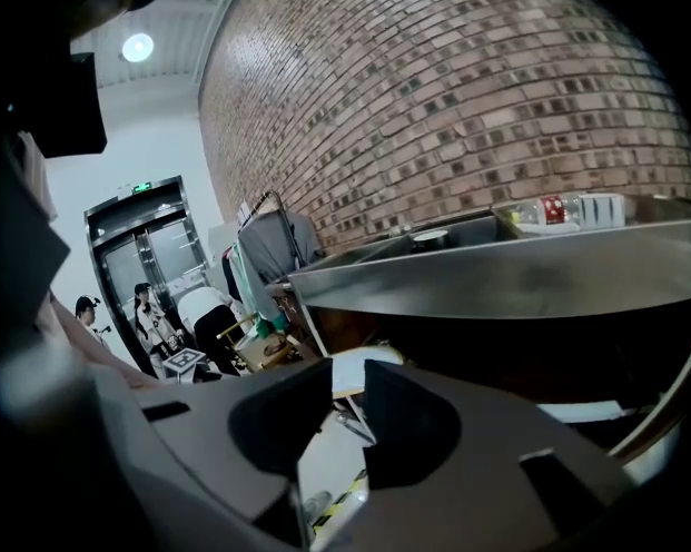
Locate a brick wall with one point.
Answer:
(437, 92)

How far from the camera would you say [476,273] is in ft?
0.437

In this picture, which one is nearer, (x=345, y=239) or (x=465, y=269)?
(x=465, y=269)

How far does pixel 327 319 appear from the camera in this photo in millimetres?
439

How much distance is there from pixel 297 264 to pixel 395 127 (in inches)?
30.67

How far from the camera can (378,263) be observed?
0.206 m

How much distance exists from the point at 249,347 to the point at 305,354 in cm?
82.3

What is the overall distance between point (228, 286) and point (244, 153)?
1.304 m

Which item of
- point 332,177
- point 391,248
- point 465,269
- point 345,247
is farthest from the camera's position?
point 345,247

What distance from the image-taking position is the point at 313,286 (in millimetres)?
330

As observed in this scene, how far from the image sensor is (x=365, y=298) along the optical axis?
0.247 metres

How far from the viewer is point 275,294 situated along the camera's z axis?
1.676 feet

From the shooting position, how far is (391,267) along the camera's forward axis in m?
0.196

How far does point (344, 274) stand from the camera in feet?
0.840

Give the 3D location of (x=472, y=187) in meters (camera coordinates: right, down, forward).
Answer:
(0.423, -0.294, 0.437)

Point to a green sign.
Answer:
[144,188]

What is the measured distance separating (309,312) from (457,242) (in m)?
0.371

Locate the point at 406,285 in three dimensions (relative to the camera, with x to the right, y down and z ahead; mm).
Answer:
(72, 11, 191)

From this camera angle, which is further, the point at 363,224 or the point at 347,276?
the point at 363,224
